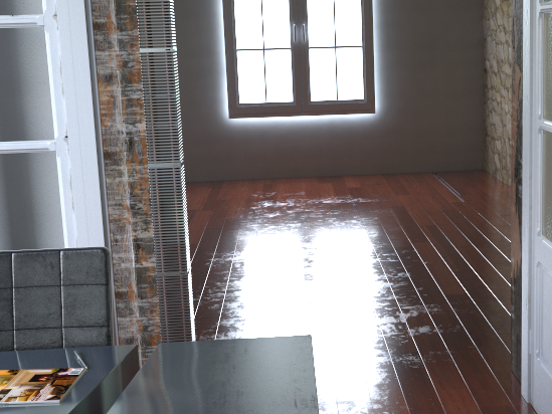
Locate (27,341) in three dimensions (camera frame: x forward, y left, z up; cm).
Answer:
(270, 72, -39)

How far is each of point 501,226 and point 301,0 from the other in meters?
3.72

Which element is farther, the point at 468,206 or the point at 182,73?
the point at 182,73

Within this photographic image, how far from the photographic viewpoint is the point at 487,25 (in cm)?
937

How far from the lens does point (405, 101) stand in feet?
31.8

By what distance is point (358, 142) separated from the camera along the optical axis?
978cm

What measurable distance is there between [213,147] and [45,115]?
247 inches

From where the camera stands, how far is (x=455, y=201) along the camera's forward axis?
8.03m

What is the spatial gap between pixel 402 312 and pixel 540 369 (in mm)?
1521

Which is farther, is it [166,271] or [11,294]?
[166,271]

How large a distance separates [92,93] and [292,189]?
5983 millimetres

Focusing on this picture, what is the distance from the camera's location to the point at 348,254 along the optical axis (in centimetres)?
626

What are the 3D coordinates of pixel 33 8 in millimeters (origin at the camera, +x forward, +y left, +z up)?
(3464, 911, 751)

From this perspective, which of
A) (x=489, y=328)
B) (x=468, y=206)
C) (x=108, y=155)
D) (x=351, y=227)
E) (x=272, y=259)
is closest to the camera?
(x=108, y=155)

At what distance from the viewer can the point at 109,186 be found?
3.22m

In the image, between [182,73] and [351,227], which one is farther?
[182,73]

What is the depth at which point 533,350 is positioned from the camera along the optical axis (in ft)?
11.5

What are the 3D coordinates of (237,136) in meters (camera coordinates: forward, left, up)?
(9.77, 0.41, 0.77)

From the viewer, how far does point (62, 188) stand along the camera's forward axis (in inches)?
127

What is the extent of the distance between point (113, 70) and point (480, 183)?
6362mm

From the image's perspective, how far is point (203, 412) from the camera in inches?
82.8

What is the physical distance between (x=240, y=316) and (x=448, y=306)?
1.17 meters

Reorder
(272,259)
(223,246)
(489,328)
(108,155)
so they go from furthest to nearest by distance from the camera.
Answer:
(223,246) > (272,259) > (489,328) > (108,155)
